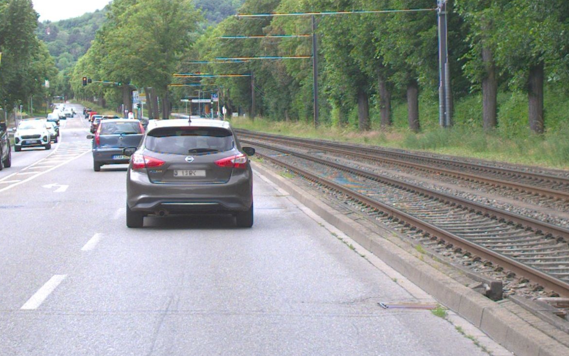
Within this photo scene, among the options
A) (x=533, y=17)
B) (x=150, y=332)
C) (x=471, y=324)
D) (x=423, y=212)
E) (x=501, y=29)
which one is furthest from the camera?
(x=501, y=29)

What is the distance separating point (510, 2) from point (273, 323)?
157 ft

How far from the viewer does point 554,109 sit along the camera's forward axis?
194 feet

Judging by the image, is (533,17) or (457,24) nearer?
(533,17)

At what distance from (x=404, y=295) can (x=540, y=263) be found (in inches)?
194

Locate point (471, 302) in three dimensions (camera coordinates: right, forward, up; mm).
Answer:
(1459, 13180, -963)

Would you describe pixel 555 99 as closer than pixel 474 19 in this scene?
Yes

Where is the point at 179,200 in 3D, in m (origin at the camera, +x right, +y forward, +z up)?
(-1.39, 22.10, -0.30)

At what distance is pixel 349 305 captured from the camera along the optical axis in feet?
45.0

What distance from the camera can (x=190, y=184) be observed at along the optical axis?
22174mm

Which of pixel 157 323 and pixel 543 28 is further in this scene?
pixel 543 28

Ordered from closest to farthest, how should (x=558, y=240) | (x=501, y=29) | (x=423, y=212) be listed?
(x=558, y=240) → (x=423, y=212) → (x=501, y=29)

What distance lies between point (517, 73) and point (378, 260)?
5500 cm

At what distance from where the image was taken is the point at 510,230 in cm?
2385

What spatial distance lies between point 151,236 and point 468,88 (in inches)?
2152

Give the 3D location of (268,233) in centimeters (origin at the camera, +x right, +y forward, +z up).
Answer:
(-21, 2204, -73)

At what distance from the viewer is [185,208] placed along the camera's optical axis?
22.2 m

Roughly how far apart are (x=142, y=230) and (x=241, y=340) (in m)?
11.4

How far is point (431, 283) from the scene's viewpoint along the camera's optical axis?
602 inches

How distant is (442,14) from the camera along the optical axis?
73.6 meters

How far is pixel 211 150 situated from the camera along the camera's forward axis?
2225 cm

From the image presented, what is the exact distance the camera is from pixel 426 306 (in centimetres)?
1379

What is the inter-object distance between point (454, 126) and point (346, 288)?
52.5 m
